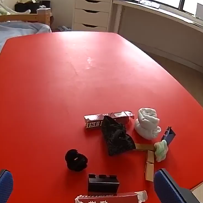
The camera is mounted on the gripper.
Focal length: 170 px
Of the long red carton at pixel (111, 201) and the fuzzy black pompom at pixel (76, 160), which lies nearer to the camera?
the long red carton
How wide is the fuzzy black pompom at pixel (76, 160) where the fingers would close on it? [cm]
roughly 3.4 cm
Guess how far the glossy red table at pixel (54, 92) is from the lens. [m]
roughly 0.360 m
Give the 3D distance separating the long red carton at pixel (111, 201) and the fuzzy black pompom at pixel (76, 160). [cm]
roughly 7.2 cm
